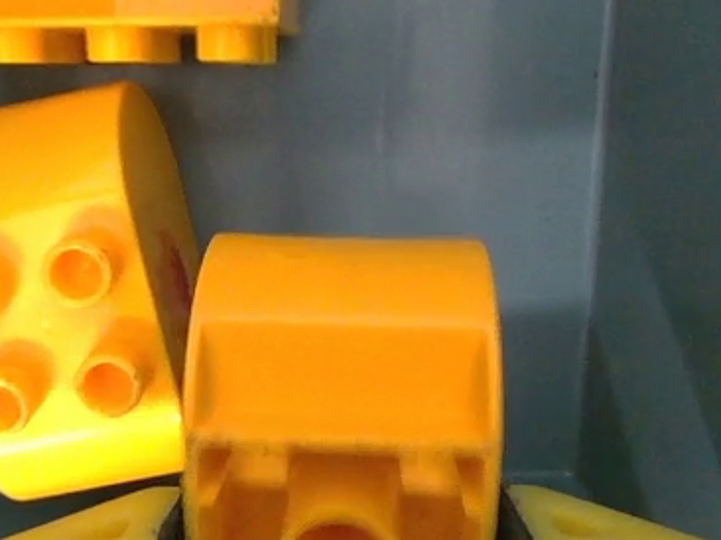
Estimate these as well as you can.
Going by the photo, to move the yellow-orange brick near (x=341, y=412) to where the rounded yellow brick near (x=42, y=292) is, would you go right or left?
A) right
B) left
B

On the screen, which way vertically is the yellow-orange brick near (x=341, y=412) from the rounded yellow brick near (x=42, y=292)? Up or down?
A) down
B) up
A

